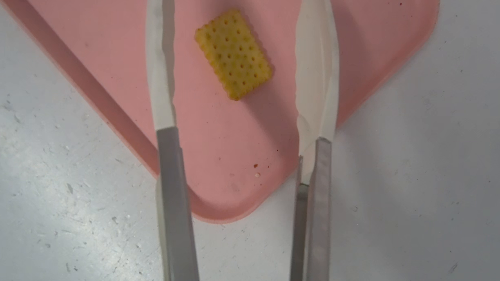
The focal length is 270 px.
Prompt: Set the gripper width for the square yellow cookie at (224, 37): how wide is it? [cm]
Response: I'd estimate 3 cm.

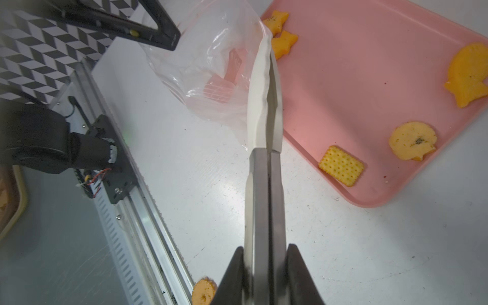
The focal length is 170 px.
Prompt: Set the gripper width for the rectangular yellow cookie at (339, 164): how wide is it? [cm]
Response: I'd estimate 3 cm.

